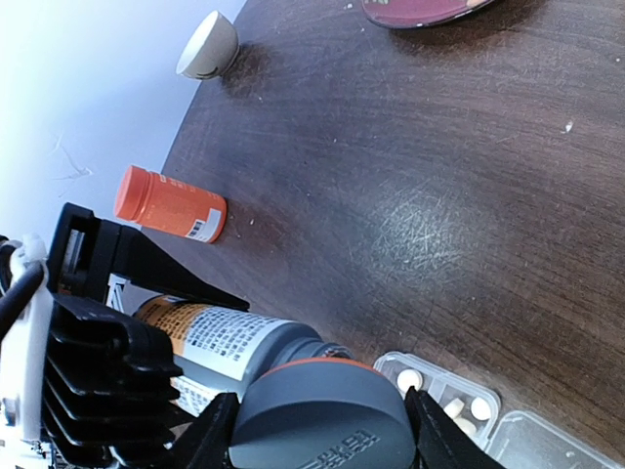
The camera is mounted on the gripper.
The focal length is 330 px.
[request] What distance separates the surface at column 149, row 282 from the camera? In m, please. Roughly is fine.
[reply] About 0.13m
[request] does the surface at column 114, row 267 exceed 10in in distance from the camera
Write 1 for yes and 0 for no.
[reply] 0
